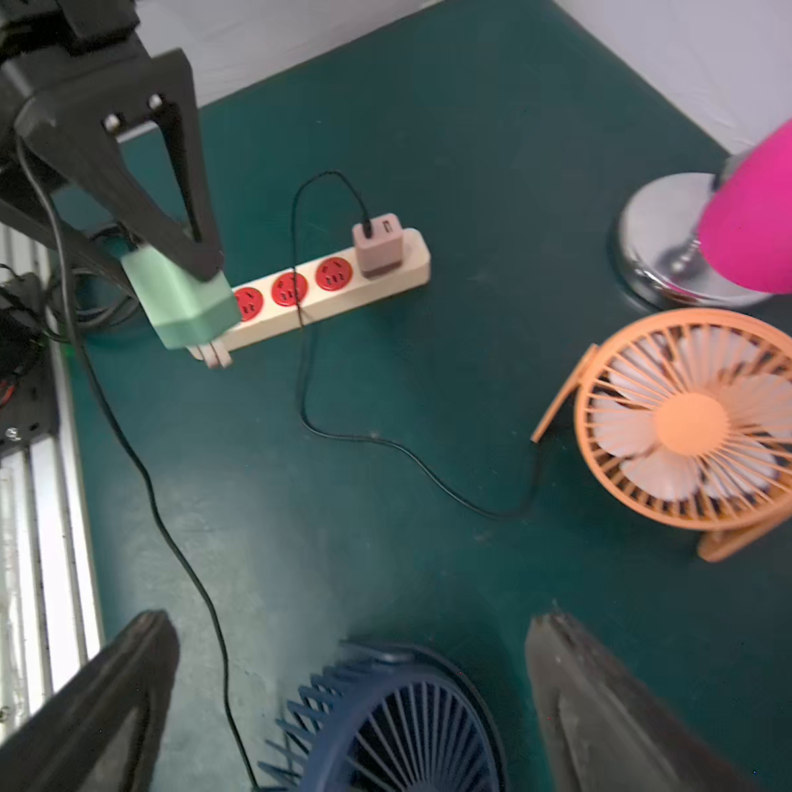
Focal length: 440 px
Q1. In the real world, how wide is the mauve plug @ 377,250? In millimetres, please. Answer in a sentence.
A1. Side to side, the width of the mauve plug @ 377,250 is about 44 mm.

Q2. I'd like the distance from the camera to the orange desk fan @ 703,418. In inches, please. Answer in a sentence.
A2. Along the camera's viewing axis, the orange desk fan @ 703,418 is 11.0 in out.

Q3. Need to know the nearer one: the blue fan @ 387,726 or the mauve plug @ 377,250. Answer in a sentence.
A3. Checking the blue fan @ 387,726 against the mauve plug @ 377,250, the one with less depth is the blue fan.

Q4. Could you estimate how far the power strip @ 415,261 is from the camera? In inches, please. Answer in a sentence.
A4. Relative to the camera, the power strip @ 415,261 sits at a depth of 16.9 in.

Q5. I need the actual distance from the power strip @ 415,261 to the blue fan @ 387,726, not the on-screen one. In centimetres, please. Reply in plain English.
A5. Straight-line distance, the power strip @ 415,261 to the blue fan @ 387,726: 34.6 cm.

